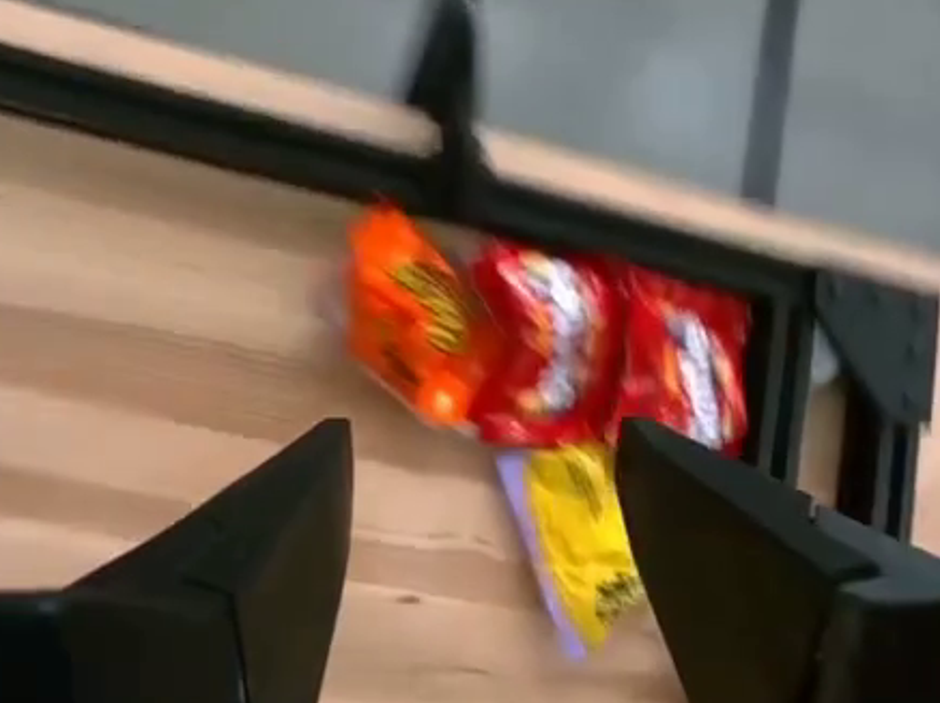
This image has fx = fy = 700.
If you're looking at the orange packet located at (418,338) in the image and want to look at the red candy packet located at (689,319) next, which way do you shift your gaze, right or left?

Right

Counting items across the picture from one side, which side, right or left, should you count from for the orange packet located at (418,338) to be counted before the red candy packet located at (689,319)?

Left

